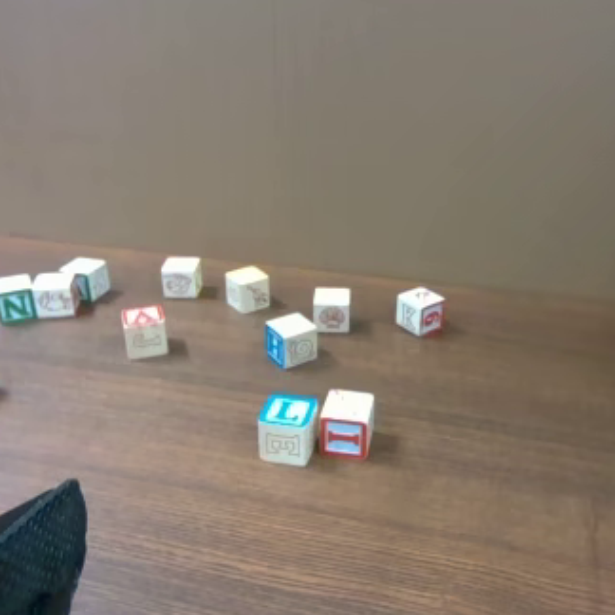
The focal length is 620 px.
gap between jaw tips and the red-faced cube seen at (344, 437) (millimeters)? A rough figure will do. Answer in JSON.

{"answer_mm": 291}

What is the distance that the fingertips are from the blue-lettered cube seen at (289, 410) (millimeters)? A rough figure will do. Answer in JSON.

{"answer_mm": 291}

